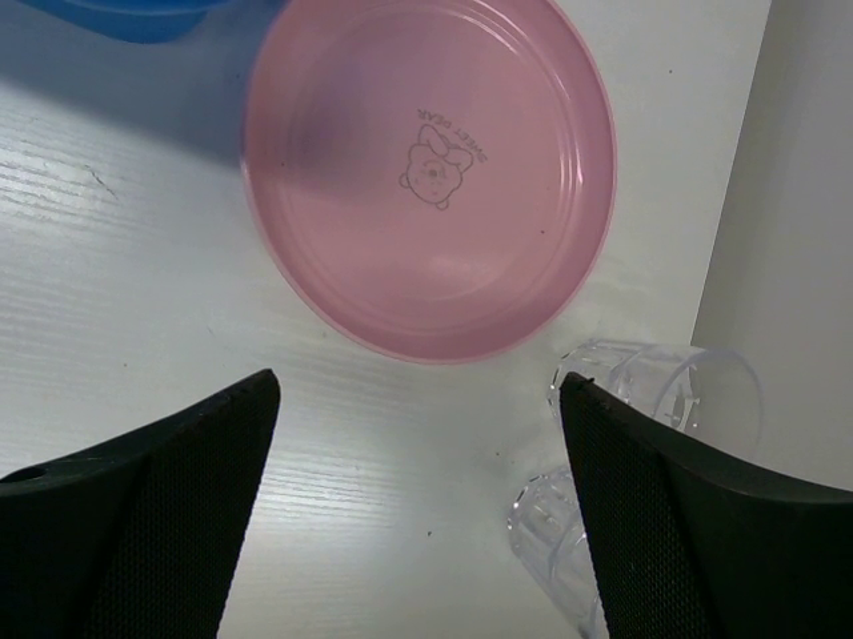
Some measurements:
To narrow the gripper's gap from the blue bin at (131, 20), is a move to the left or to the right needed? left
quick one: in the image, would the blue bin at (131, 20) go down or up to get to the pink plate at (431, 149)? down
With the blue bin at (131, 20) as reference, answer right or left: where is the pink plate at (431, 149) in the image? right
